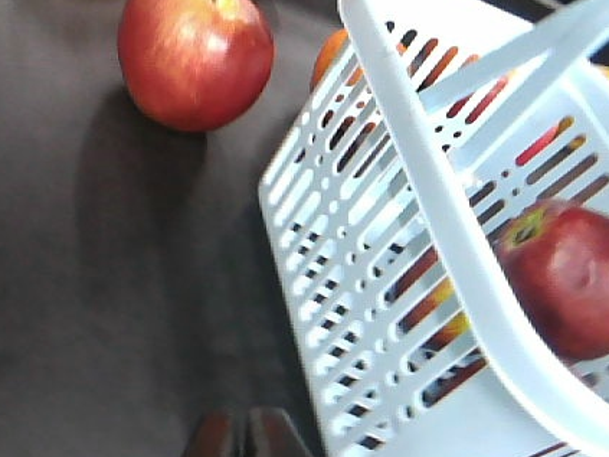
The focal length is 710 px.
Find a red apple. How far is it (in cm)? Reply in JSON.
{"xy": [196, 48], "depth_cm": 40.8}
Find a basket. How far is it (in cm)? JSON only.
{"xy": [408, 159], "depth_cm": 29.6}
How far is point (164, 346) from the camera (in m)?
0.350
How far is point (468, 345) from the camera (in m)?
0.267
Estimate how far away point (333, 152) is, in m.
0.370
